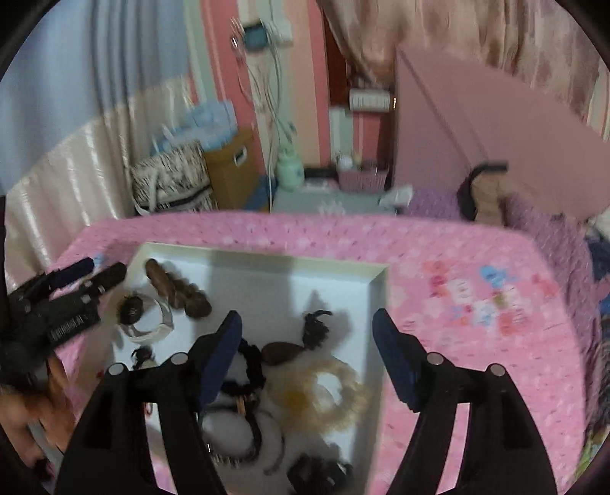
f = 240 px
Pixel (453, 299) appears at a camera distance of 21.8 cm.
Pixel (280, 191) appears at a camera distance of 93.5 cm.
Relative to the camera, pixel (337, 406) sits at a depth of 15.2 cm.
Pixel (119, 165) is farther from the camera than pixel (120, 358) by 25.6 cm.
From pixel (120, 358) to pixel (337, 406) it is 26.1 cm.
The segment joining pixel (280, 191) and pixel (453, 299) has a length of 82.0 cm.
Relative to the camera, pixel (358, 284) sits at a depth of 25.5 cm.
